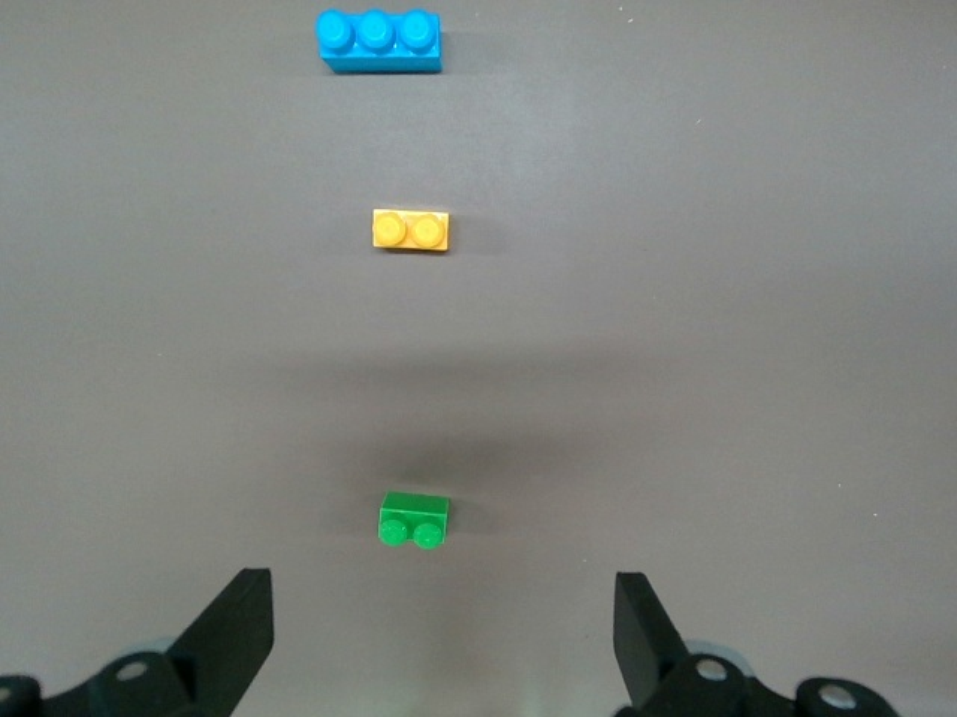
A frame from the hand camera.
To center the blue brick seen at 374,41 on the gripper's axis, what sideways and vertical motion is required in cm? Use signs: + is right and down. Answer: -7.3, -28.5
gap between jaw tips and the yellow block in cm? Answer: 36.3
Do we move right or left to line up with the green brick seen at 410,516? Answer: left
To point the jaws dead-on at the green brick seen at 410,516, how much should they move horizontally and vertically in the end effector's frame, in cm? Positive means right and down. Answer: -5.8, 11.1
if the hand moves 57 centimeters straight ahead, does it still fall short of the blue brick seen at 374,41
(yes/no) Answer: No
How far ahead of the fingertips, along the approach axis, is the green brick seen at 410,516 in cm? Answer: 36.6
